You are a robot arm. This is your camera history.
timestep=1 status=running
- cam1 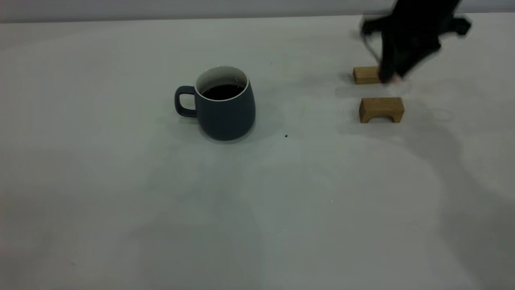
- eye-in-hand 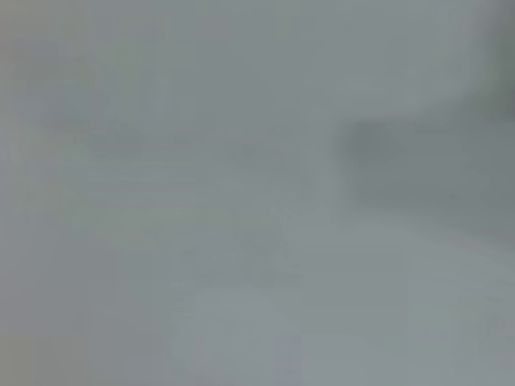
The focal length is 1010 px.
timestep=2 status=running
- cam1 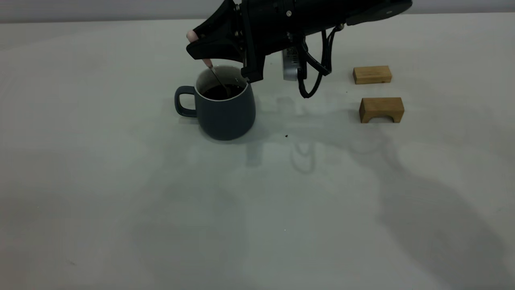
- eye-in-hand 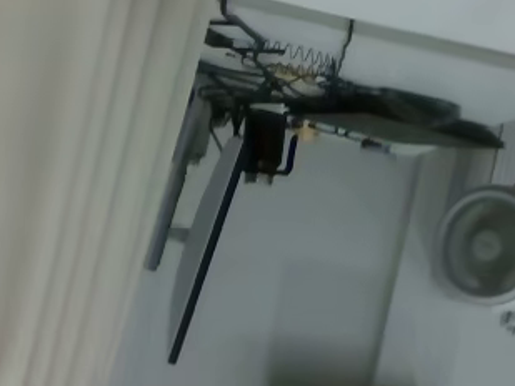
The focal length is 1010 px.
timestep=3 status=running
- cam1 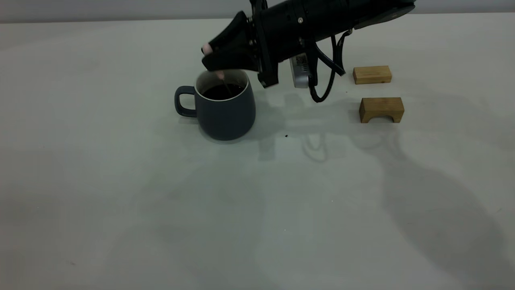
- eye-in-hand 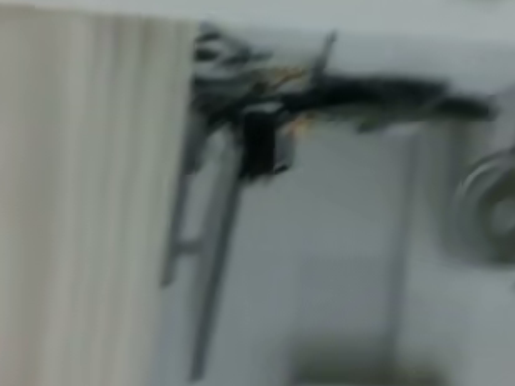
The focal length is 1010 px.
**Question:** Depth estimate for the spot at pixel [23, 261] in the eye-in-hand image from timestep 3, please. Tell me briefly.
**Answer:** 70.8 centimeters or so.

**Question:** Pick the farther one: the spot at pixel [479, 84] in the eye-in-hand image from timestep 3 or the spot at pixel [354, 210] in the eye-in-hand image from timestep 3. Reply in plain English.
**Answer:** Looks like the spot at pixel [354, 210] in the eye-in-hand image from timestep 3.

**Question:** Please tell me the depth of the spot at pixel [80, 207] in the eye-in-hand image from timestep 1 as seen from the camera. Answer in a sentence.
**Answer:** It's roughly 24.7 centimeters from the lens.

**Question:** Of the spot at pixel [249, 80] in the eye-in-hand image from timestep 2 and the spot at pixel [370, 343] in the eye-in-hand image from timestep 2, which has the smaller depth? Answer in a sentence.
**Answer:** I'd say the spot at pixel [249, 80] in the eye-in-hand image from timestep 2.

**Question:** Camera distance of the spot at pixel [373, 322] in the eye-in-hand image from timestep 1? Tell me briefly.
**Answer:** Roughly 24.3 centimeters.

